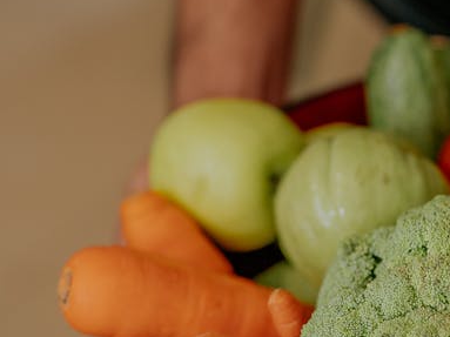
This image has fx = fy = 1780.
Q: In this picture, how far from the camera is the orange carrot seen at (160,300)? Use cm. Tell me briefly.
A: Estimated at 84.3cm.
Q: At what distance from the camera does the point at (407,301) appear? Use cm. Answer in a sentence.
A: I'd say 78.3cm.
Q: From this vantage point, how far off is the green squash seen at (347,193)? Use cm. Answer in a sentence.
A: That's 84.0cm.
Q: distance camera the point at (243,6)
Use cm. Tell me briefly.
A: Around 108.4cm.
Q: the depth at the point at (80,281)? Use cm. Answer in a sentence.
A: It's roughly 84.2cm from the lens.
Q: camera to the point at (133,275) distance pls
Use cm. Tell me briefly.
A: Looks like 84.0cm.
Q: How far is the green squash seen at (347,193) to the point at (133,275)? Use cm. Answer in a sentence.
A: It comes to 10.9cm.
